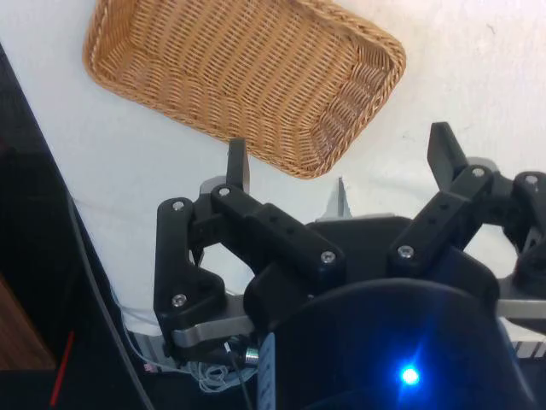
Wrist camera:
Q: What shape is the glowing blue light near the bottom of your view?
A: The glowing blue light looks like a small round dot.
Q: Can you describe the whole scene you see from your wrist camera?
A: My black gripper is open in front of me above a white surface, with a blue light glowing on its body. A brown woven basket sits on the surface near the top of the view. To the left, past the edge of the surface, it is dark, and some pale cables are bunched near the lower left.
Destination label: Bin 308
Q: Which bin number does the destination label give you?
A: The destination label gives bin 308.
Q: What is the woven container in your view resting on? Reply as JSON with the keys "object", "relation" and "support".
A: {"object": "woven basket", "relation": "on", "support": "white surface"}
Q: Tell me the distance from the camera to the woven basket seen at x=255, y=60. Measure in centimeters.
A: 57.7 cm
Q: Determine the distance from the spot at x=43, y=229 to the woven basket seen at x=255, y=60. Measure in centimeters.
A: 103.1 cm
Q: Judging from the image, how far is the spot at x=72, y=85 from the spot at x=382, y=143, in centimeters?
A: 38.8 cm
